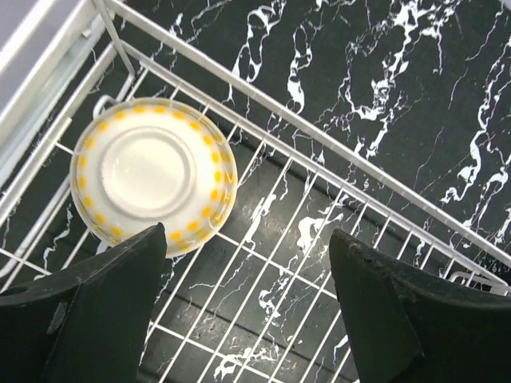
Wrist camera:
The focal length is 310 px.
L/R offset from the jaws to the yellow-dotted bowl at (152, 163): 5.7 centimeters to the left.
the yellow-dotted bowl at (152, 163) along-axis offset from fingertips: 5.3 centimeters.
